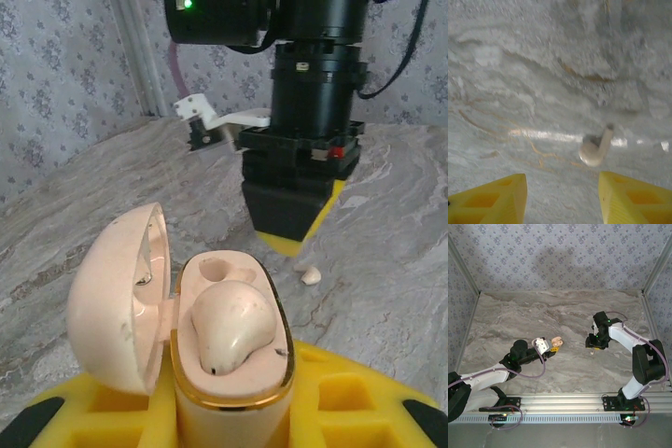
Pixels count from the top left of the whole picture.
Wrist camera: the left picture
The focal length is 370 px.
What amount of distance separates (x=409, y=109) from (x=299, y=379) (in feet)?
2.229

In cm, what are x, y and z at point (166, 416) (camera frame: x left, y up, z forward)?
(0.9, -3.1, 5.8)

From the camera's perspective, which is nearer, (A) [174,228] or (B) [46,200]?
(A) [174,228]

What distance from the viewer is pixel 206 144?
292mm

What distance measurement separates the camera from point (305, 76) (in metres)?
0.229

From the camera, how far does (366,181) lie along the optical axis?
18.07 inches

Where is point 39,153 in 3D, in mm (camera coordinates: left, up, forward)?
(322, 123, 638)

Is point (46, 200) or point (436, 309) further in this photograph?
point (46, 200)

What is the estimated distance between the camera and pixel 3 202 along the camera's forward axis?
0.593 meters

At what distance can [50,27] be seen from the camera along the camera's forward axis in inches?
24.53

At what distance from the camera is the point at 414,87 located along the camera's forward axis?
60.4cm

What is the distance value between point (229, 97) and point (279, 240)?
0.580 m

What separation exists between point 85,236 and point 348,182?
1.114 ft

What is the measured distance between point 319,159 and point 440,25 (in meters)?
0.485

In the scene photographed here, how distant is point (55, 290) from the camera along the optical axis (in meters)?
0.388

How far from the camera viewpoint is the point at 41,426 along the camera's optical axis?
5.5cm

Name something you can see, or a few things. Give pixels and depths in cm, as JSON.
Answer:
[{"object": "charging case", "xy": [190, 359], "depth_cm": 6.1}, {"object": "loose earbud", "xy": [308, 274], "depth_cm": 33.4}, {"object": "small round hollow", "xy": [217, 270], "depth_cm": 8.7}]

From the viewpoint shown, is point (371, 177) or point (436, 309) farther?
point (371, 177)
